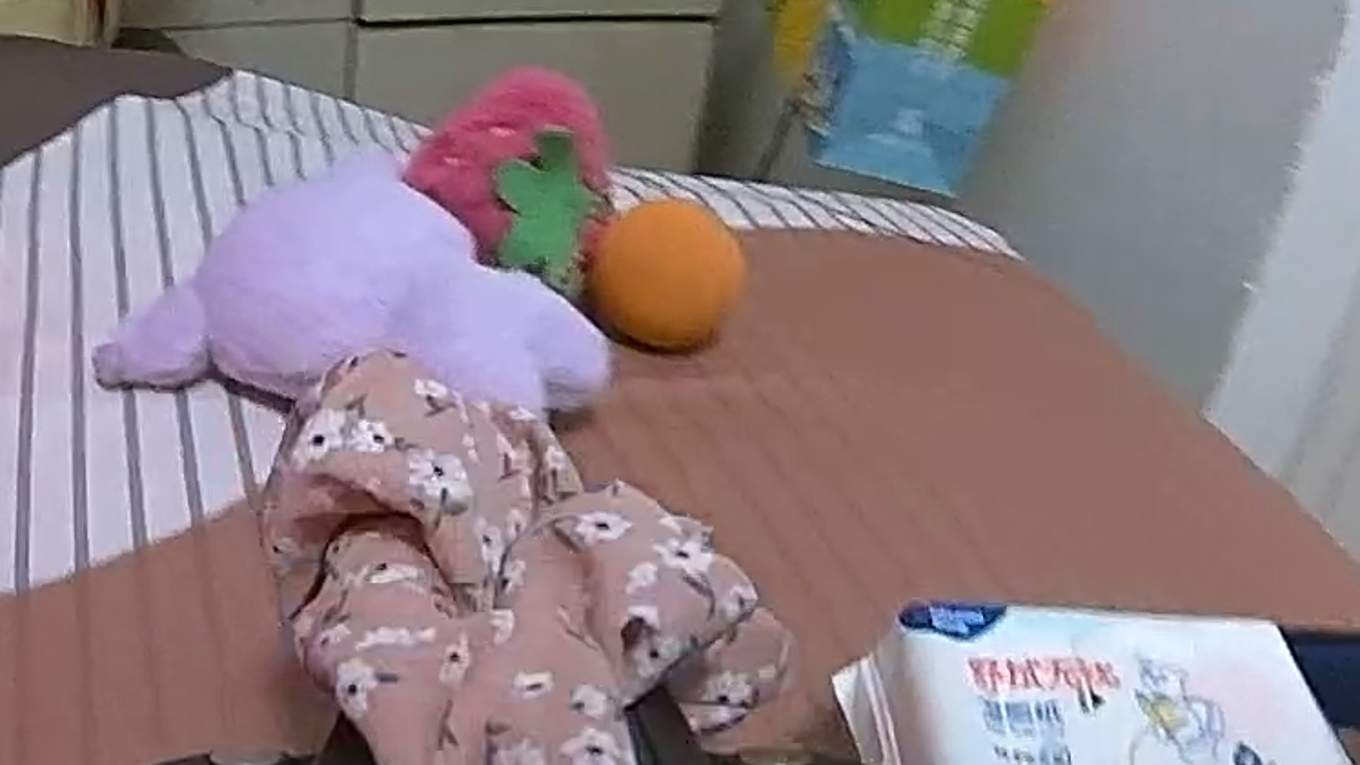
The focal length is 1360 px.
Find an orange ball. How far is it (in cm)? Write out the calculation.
Location: (670, 279)
Endpoints: (583, 276), (747, 276)
Size in the image = 747 - 583 = 164 px
Actual size ~ 4.5 cm
Distance from the camera = focal length * actual size / size in the image = 1360 * 4.5 / 164 = 37.3 cm
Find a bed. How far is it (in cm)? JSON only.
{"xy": [940, 425], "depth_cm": 36.0}
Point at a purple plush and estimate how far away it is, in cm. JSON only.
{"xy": [357, 316], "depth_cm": 30.8}
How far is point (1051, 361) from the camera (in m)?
0.410
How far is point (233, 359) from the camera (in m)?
0.317
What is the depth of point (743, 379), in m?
0.368
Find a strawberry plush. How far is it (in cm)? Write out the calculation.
Location: (512, 170)
Endpoints: (467, 105), (591, 238)
Size in the image = sqrt((591 - 467)**2 + (238 - 105)**2) = 182 px
Actual size ~ 5.0 cm
Distance from the camera = focal length * actual size / size in the image = 1360 * 5.0 / 182 = 37.4 cm
